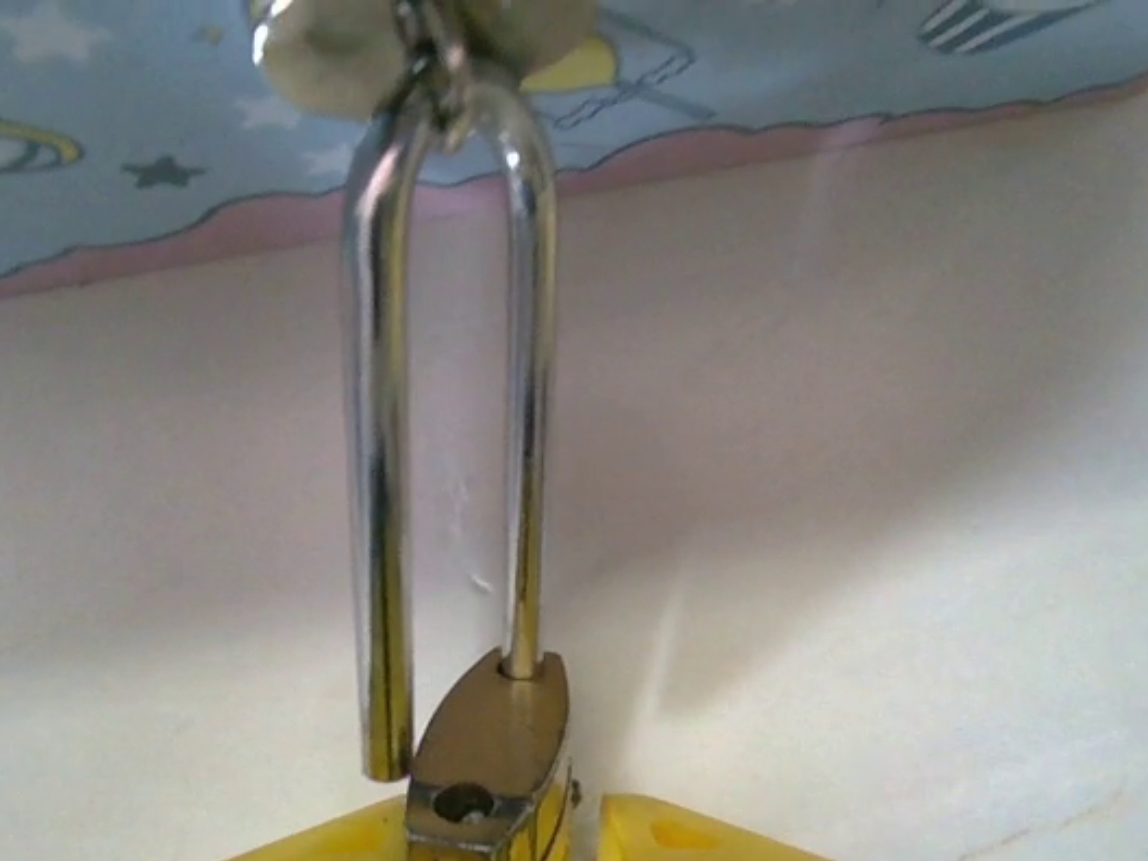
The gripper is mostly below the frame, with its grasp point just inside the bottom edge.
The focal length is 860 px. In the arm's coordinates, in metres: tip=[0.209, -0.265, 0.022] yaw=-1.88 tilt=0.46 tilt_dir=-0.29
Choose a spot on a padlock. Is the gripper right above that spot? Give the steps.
Padlock: at (494, 827)
Where the gripper would land: (517, 838)
Error right in the picture ≈ -0.001 m
Error up in the picture ≈ 0.010 m
Picture right, in the arm's axes = (cos(yaw), sin(yaw)) = (cos(-1.88), sin(-1.88)) = (-0.304, -0.953)
Picture up, in the arm's axes = (-sin(yaw), cos(yaw)) = (0.953, -0.304)
Move = error right · picture right + error up · picture up = -0.001 · (-0.304, -0.953) + 0.010 · (0.953, -0.304) = (0.010, -0.002) m
New position = tip + move = (0.209, -0.265) + (0.010, -0.002) = (0.219, -0.267) m
Length of the move = √(0.010² + (-0.002)²) = 0.010 m
Lined up (within 0.02 m)? 0.010 < 0.02, so yes
